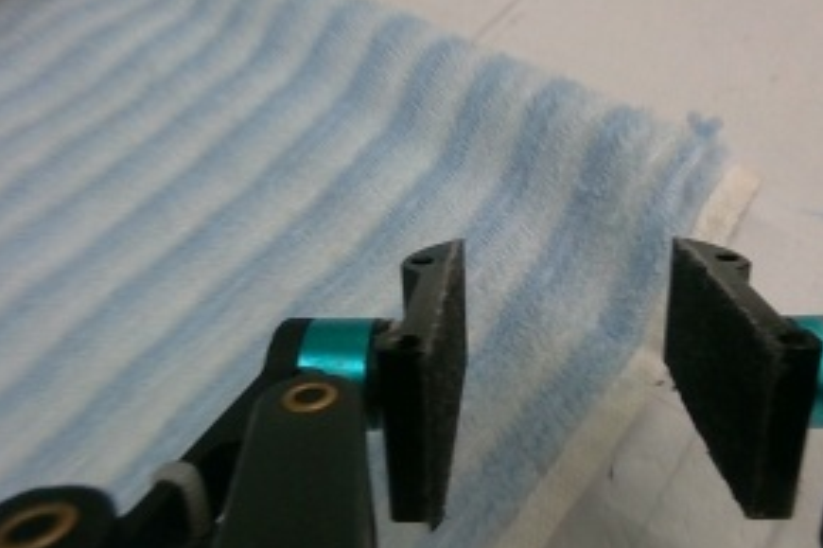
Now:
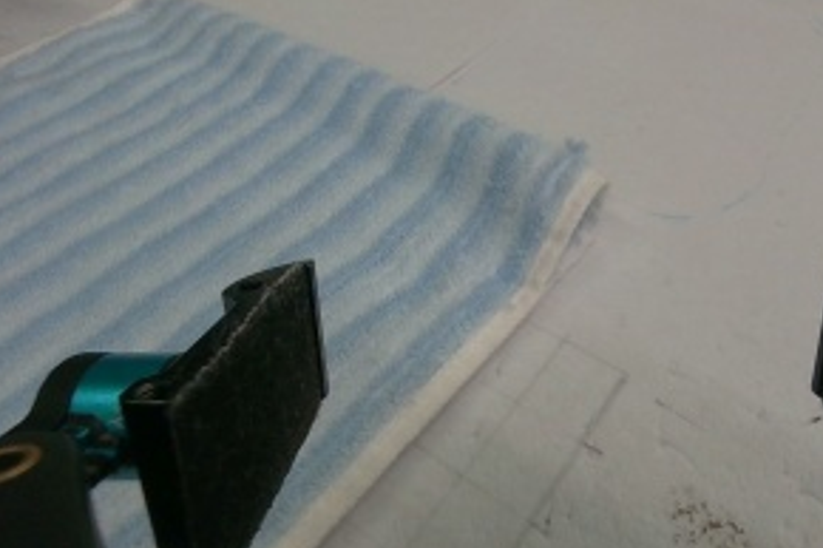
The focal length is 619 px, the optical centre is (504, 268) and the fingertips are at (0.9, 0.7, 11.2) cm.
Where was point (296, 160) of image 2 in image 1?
[310, 152]
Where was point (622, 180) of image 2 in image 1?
[760, 162]
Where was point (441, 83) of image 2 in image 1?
[494, 24]
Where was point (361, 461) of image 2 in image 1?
out of view
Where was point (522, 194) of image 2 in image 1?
[632, 205]
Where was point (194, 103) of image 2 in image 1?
[174, 72]
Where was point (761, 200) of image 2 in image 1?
out of view
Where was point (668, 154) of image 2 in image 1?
out of view
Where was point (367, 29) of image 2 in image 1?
out of view
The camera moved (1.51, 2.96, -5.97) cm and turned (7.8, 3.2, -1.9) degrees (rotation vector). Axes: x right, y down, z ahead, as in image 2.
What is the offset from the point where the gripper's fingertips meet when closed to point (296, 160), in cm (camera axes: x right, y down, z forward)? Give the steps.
Match in image 1: (310, 152)
Lens distortion: small
Corrected for the turn = (310, 152) rotated by (-7.8, -3.2, 1.9) degrees = (278, 229)
Parallax in y = 229 - 160 = 69 px
Pixels from centre = 229 - 268 = -39 px
Depth = (focal length * move down - pixels from centre * move ahead) / parallax = (619 * 2.96 - (-39) * (-5.97)) / 69 = (1832.24 - 232.83) / 69 = 1599.41 / 69 = 23.2 cm
Right of the camera = (x - centre x) * depth / focal length = (296 - 504) * 23.2 / 619 = -7.8 cm
Down from the camera = (y - centre y) * depth / focal length = (160 - 268) * 23.2 / 619 = -4.0 cm
Offset = (right, down, depth) - fingertips = (-7.8, -4.0, 23.2) - (0.9, 0.7, 11.2) = (-8.7, -4.7, 12.0) cm
Between the fingers? no
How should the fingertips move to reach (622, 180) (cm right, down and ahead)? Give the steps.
Match in image 1: (760, 162)
Lens distortion: small
Corrected for the turn = (760, 162) rotated by (-7.8, -3.2, 1.9) degrees = (719, 256)
Parallax in x = 719 - 622 = 97 px
Pixels from centre = 719 - 504 = 215 px
Depth = (focal length * move right - pixels from centre * move ahead) / parallax = (619 * 1.51 - 215 * (-5.97)) / 97 = (934.69 - (-1283.55)) / 97 = 2218.24 / 97 = 22.9 cm
Right of the camera = (x - centre x) * depth / focal length = (622 - 504) * 22.9 / 619 = 4.4 cm
Down from the camera = (y - centre y) * depth / focal length = (180 - 268) * 22.9 / 619 = -3.3 cm
Offset = (right, down, depth) - fingertips = (4.4, -3.3, 22.9) - (0.9, 0.7, 11.2) = (3.5, -4.0, 11.7) cm
Between the fingers? no
